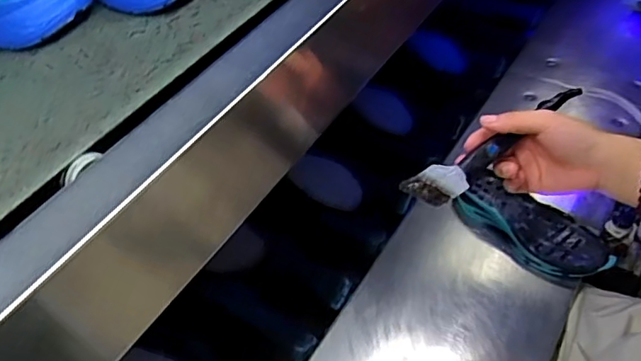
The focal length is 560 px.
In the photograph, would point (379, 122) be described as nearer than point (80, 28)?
No

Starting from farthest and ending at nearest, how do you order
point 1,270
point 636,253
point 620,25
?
1. point 620,25
2. point 636,253
3. point 1,270

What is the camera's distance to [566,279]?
72.2 centimetres

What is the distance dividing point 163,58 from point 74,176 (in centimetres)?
11.1

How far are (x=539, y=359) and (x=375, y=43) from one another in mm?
770

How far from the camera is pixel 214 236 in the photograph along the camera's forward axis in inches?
30.30

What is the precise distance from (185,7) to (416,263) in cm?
46.9

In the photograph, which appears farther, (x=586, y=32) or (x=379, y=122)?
(x=586, y=32)

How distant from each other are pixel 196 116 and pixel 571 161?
0.322 meters

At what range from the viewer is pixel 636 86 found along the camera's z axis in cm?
98.6

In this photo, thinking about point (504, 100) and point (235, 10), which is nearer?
point (235, 10)

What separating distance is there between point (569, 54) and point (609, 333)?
0.633 metres

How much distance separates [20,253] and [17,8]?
0.213 m

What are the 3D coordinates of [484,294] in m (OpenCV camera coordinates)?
(0.213, 0.148, 0.724)

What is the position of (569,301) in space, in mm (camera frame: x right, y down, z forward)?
(319, 156, 719)

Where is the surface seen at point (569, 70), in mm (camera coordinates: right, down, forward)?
(464, -205, 1041)

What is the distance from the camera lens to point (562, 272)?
72.2 centimetres

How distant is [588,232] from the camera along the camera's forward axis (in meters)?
0.749

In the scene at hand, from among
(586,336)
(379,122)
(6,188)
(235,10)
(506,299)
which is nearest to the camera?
(6,188)

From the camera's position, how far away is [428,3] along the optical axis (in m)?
1.240

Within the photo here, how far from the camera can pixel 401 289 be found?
0.730 metres

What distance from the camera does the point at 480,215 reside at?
784 millimetres

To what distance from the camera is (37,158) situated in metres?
0.333
